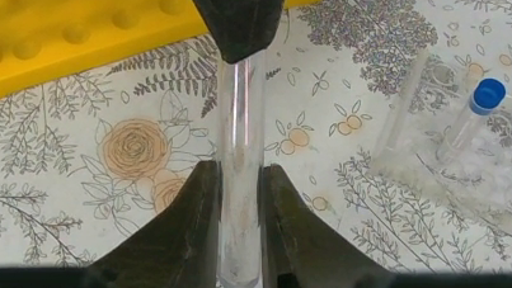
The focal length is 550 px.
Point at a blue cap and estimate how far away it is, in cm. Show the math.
Position in the image: (487, 97)
Opposite edges: (476, 113), (498, 80)
Size in pixels = √((498 - 476)² + (113 - 80)²) = 40 px
Real size ≈ 1.9 cm
Depth = focal length × real size / size in pixels = 550 × 1.9 / 40 = 26.1 cm
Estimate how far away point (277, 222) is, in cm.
10.1
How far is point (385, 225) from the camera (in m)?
0.31
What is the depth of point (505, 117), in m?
0.35
